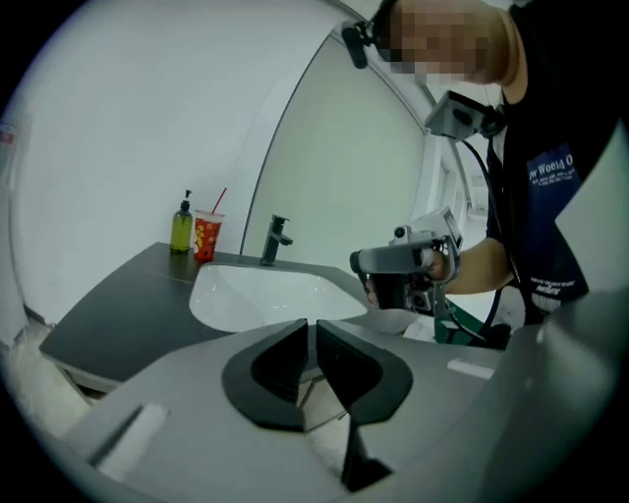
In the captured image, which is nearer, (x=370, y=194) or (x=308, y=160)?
(x=308, y=160)

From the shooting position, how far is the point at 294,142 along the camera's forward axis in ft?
2.397

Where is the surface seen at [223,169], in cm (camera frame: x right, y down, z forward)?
(-33.6, -29.8, 46.3)

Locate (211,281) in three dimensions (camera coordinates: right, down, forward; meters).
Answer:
(-0.234, 0.074, 0.297)

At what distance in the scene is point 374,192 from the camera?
1.121 meters

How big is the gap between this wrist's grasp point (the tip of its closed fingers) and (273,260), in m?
0.450

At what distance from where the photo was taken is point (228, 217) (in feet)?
1.682

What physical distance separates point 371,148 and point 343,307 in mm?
1217

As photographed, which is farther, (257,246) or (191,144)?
(257,246)

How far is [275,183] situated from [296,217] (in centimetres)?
22.5

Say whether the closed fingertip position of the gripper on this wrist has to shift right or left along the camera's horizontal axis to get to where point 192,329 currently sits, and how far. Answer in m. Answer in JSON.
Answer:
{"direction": "left", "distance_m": 0.167}

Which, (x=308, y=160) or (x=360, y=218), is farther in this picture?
(x=360, y=218)

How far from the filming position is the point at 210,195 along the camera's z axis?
464 millimetres

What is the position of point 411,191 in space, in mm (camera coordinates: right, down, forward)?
(1073, -644, 1399)

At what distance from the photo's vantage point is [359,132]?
3.002 feet

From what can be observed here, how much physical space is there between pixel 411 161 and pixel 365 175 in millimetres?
832

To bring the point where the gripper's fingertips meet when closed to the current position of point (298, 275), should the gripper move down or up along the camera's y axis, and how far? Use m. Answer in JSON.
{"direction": "down", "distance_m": 0.041}

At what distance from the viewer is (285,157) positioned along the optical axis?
0.732m

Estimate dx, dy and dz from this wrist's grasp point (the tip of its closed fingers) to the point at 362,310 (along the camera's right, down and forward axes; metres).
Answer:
(0.115, 0.104, 0.241)

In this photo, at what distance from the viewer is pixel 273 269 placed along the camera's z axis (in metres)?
0.495

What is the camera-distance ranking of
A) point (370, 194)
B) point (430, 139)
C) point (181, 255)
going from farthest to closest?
point (430, 139)
point (370, 194)
point (181, 255)

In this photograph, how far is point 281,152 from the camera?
2.345ft

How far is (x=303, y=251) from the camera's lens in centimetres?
92.4

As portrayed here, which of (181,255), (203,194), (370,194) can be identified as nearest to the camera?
(181,255)

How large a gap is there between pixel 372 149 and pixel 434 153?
1.019 metres

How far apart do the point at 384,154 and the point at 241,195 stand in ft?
4.042

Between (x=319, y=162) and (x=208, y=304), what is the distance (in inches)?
35.80
